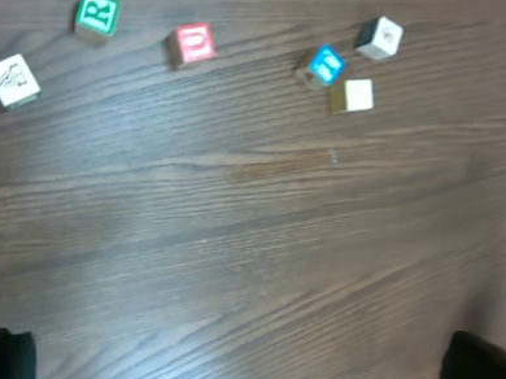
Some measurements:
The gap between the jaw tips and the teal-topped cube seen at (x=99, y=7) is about 32.2 centimetres.
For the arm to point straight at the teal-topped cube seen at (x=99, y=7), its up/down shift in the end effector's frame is 6.6 centimetres up.
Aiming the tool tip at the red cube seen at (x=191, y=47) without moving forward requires 2.5 centimetres to the left and 3.4 centimetres up.
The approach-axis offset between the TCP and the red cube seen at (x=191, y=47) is 31.7 centimetres.
